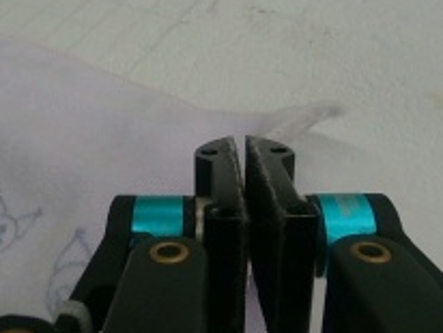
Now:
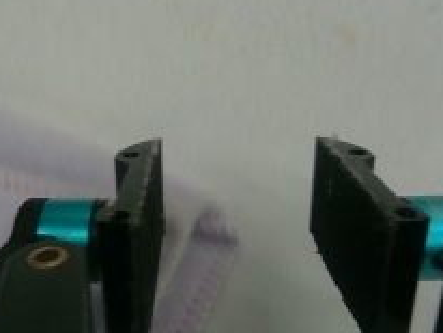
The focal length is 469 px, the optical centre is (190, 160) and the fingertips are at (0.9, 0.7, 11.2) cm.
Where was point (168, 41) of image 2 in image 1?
[277, 100]
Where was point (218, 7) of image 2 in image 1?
[320, 72]
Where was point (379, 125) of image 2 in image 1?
out of view
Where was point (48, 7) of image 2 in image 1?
[179, 70]
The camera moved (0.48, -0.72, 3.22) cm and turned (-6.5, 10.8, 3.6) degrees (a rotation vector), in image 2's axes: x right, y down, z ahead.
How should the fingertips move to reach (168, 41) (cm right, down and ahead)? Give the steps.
In image 1: (277, 100)
Lens distortion: small
With the camera's turn undone = (277, 100) rotated by (6.5, -10.8, -3.6) degrees = (183, 44)
Disparity in x = 183 - 168 = 15 px
Pixels from centre = 183 - 190 = -7 px
Depth = (focal length * move right - pixels from centre * move ahead) / disparity = (469 * 0.48 - (-7) * 3.22) / 15 = (225.12 - (-22.54)) / 15 = 247.66 / 15 = 16.5 cm
Right of the camera = (x - centre x) * depth / focal length = (168 - 190) * 16.5 / 469 = -0.8 cm
Down from the camera = (y - centre y) * depth / focal length = (41 - 160) * 16.5 / 469 = -4.2 cm
Offset = (right, down, depth) - fingertips = (-0.8, -4.2, 16.5) - (0.9, 0.7, 11.2) = (-1.7, -4.9, 5.3) cm
Would closing now pinch that exact spot? no
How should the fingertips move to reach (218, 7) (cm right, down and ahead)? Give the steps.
In image 1: (320, 72)
Lens distortion: small
With the camera's turn undone = (320, 72) rotated by (6.5, -10.8, -3.6) degrees = (223, 14)
Disparity in y = 14 - 7 = 7 px, too small to triangulate
Estimated depth ~ 17.4 cm
Right of the camera = (x - centre x) * depth / focal length = (218 - 190) * 17.4 / 469 = 1.0 cm
Down from the camera = (y - centre y) * depth / focal length = (7 - 160) * 17.4 / 469 = -5.7 cm
Offset = (right, down, depth) - fingertips = (1.0, -5.7, 17.4) - (0.9, 0.7, 11.2) = (0.1, -6.4, 6.2) cm
Would closing now pinch that exact spot? no
